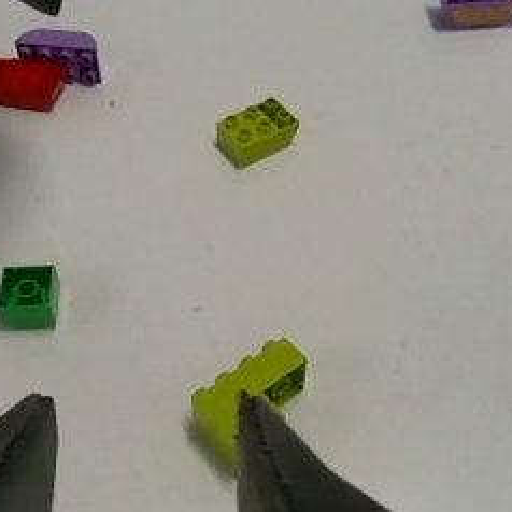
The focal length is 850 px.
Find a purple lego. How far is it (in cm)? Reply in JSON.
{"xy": [74, 50], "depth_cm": 61.6}
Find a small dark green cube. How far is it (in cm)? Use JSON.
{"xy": [31, 289], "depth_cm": 50.6}
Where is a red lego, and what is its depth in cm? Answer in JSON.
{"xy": [11, 82], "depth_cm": 61.7}
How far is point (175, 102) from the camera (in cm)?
62.0
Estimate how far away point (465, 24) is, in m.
0.64
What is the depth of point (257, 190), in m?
0.56
